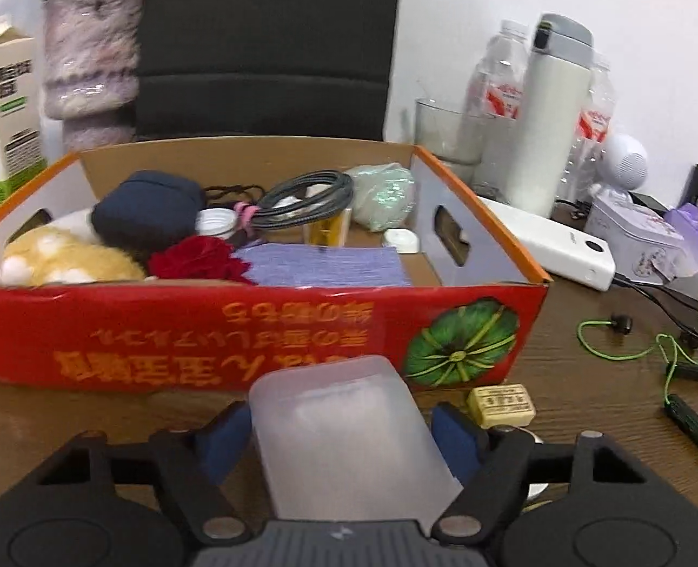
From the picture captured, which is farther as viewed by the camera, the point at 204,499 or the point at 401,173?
the point at 401,173

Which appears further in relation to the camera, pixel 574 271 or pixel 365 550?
pixel 574 271

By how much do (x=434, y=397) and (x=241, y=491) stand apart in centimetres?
10.9

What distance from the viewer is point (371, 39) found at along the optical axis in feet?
1.07

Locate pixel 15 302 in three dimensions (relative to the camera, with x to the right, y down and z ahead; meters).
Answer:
(-0.149, 0.006, 0.135)

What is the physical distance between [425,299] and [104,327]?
0.456 ft

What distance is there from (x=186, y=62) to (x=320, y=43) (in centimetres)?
13.3

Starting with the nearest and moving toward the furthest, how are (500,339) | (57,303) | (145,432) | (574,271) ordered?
(57,303) < (145,432) < (500,339) < (574,271)

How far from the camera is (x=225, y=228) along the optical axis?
0.31 m

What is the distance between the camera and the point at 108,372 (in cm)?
16.8

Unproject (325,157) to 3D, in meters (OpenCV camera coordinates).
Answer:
(-0.021, -0.114, 0.352)

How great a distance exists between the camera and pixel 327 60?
1.113ft

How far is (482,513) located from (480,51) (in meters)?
0.52

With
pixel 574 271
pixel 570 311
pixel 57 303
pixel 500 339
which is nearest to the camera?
pixel 57 303

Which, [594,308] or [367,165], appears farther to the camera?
[367,165]

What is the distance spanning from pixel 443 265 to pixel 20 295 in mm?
269

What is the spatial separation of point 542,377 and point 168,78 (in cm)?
41.7

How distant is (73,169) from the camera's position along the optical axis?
11.68 inches

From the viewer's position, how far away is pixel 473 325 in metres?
0.18

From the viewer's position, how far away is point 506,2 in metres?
0.39

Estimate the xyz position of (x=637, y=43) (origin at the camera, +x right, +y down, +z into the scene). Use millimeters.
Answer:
(407, -351, 388)

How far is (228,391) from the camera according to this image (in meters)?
0.19

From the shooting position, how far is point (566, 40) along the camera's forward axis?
0.29m
